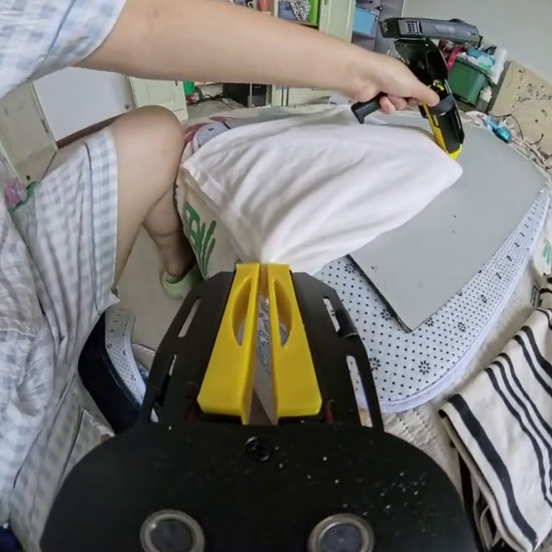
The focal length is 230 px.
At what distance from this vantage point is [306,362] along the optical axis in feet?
0.234

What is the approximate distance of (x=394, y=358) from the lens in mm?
142

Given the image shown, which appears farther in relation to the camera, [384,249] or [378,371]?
[384,249]

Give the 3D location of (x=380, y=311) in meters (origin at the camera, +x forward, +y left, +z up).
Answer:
(0.161, -0.076, -0.026)

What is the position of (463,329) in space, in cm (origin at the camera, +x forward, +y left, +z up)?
(14.7, -14.7, -4.2)

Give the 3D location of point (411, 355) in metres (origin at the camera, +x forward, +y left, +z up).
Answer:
(0.141, -0.094, -0.055)

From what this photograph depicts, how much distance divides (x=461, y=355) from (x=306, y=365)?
14.6cm

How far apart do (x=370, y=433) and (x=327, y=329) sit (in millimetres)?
40

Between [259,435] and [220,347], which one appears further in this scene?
[220,347]

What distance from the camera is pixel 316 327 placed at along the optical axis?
0.083 meters

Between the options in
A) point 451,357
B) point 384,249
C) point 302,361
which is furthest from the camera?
point 384,249

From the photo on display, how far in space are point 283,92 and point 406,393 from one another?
219.2 centimetres

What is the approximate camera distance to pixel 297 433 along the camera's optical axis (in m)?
0.049

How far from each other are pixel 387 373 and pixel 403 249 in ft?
0.354

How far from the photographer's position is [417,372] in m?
0.135

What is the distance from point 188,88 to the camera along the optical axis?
4.813ft

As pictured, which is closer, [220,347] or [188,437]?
[188,437]

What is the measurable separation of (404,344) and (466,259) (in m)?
0.119

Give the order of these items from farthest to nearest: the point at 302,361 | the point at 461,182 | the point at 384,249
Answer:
the point at 461,182 → the point at 384,249 → the point at 302,361

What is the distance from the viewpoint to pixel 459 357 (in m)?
0.135

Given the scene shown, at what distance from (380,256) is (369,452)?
0.542 feet

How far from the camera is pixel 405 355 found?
0.465 ft

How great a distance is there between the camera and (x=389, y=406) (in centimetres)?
12.9
